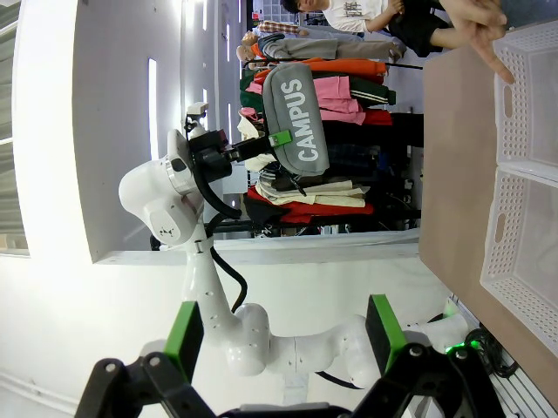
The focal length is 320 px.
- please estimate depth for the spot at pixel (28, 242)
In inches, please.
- 70.5 inches
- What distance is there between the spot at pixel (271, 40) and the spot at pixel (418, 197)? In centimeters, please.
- 210.1 centimeters
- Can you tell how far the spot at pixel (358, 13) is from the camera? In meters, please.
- 1.604 meters
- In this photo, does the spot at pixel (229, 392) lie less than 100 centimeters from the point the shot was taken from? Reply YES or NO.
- NO
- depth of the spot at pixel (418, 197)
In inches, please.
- 107.5 inches
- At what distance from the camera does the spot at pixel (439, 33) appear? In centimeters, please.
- 130.8 centimeters
